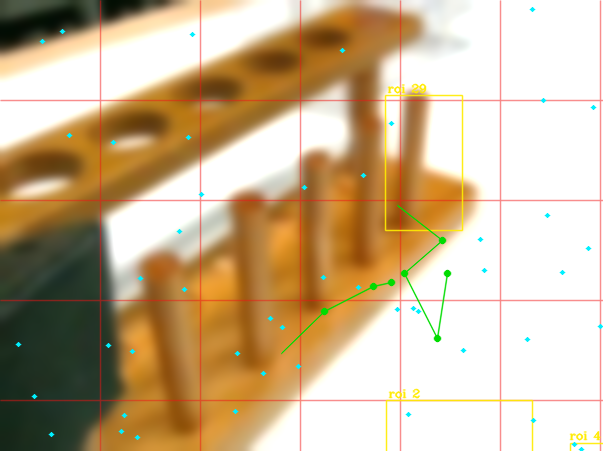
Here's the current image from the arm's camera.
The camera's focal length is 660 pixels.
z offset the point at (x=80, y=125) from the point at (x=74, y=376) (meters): 0.11
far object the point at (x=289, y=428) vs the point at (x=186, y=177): point at (x=186, y=177)
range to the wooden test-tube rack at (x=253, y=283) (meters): 0.19
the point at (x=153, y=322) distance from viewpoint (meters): 0.16
